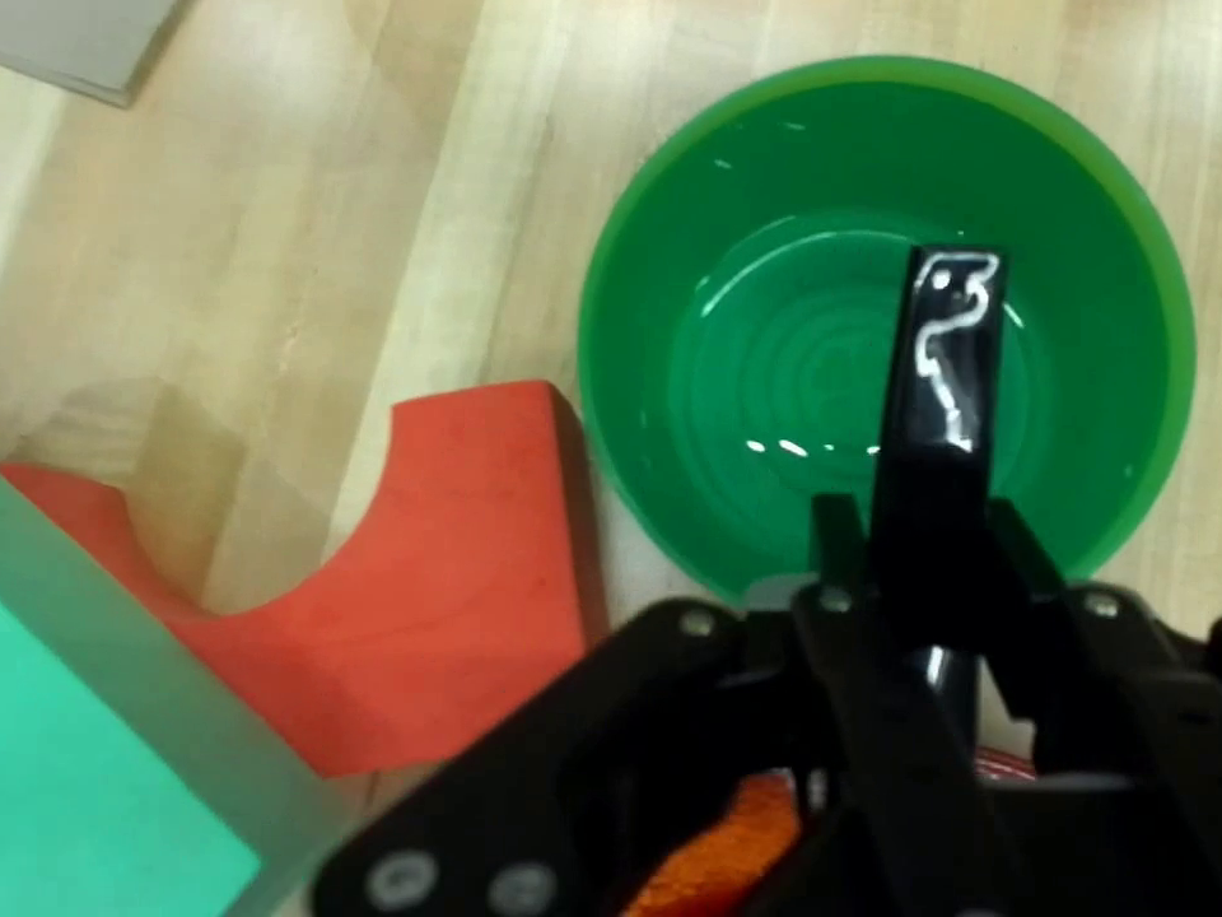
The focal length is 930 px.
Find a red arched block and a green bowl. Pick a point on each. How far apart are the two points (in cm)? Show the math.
Red arched block: at (385, 660), depth ≈ 19.0 cm
Green bowl: at (866, 157), depth ≈ 21.0 cm
Offset in the image plane ≈ 14.8 cm
Depth offset = 21.0 − 19.0 = 2.0 cm
Distance = √(offset in the image plane² + depth offset²) = √(14.8² + 2.0²) = 14.9 cm
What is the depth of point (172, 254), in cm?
25.2
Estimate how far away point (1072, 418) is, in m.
0.210
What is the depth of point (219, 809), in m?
0.153
